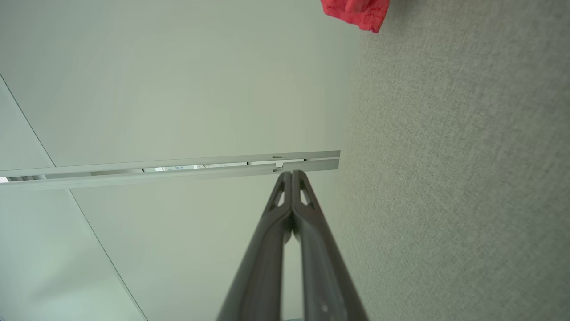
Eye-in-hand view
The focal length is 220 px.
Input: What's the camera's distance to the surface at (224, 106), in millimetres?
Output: approximately 670 mm
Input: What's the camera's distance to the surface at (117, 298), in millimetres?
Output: approximately 1016 mm
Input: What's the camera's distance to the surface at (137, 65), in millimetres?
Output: approximately 597 mm
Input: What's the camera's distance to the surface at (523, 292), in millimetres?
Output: approximately 110 mm
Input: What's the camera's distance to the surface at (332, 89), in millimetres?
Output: approximately 660 mm
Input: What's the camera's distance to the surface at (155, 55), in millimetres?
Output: approximately 588 mm
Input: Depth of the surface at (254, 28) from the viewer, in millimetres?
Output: approximately 568 mm
